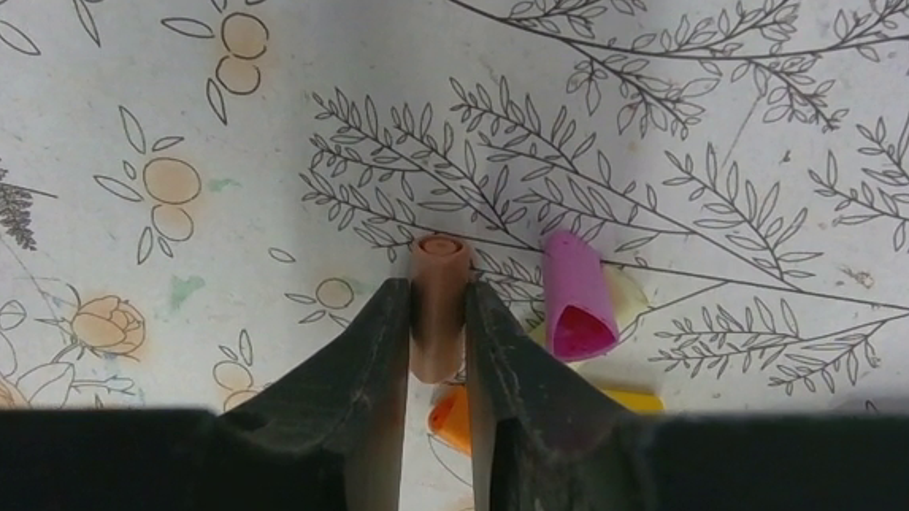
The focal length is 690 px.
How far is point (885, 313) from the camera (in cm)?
14.5
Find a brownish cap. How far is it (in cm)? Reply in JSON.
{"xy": [441, 254], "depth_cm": 14.2}
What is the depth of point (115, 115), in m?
0.143
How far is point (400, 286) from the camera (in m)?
0.137
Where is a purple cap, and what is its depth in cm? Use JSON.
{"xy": [581, 318], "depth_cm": 12.6}
